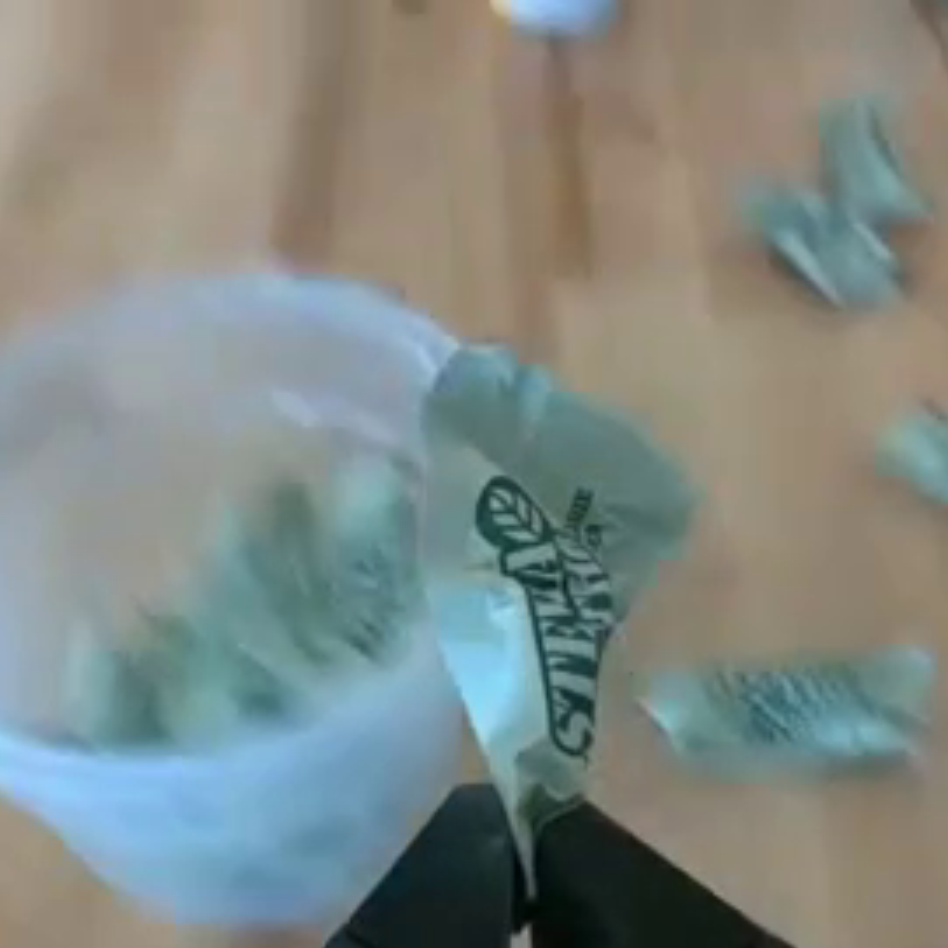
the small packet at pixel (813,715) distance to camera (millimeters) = 230
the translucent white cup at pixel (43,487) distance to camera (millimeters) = 208
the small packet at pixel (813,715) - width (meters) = 0.022
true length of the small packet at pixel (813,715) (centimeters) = 5.4
